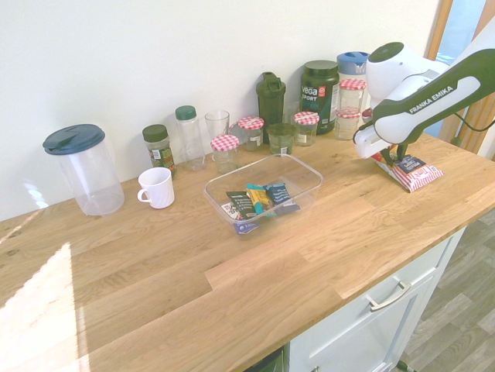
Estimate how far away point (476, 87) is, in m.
0.420
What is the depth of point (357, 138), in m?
0.741
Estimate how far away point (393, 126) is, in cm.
55.6
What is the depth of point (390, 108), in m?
0.548
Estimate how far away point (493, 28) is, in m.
0.391
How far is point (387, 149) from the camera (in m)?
0.788
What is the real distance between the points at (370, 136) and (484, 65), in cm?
33.6
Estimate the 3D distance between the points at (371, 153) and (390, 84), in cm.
19.7
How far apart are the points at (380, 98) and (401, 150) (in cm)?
22.6
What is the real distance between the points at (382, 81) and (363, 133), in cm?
14.3
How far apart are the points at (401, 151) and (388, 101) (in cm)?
29.9
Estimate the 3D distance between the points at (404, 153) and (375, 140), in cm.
13.1
